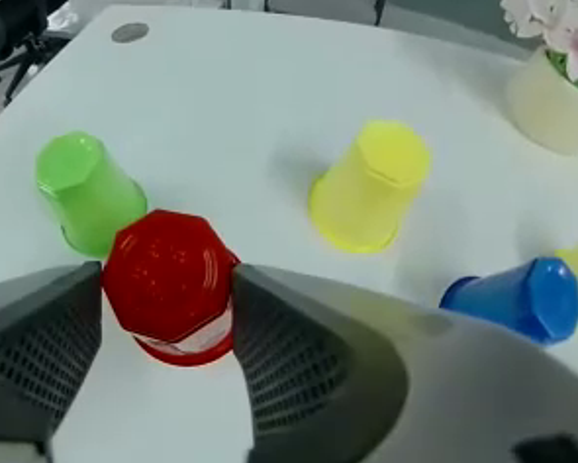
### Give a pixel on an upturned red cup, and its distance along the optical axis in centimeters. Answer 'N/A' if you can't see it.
(171,283), 9.9cm

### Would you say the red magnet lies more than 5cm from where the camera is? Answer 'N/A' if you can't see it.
N/A

